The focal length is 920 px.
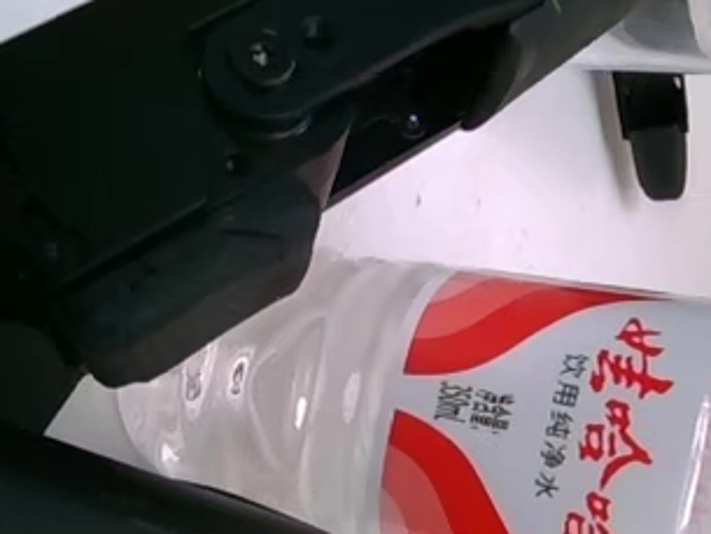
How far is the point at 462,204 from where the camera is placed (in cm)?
27.9

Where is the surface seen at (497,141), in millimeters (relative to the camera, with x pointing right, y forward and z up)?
(44, 289, 39)

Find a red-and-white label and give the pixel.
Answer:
(539, 453)

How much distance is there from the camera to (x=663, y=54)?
21.4 centimetres

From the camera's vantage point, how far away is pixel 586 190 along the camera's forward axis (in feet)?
1.15

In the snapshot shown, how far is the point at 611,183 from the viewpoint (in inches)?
14.52

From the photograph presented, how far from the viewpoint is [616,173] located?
14.63 inches

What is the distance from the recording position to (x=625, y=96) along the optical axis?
33.7 centimetres

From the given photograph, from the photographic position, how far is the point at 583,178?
1.140 ft

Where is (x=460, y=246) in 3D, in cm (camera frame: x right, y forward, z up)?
(3.2, 28.2, 0.6)

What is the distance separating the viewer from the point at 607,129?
14.01 inches
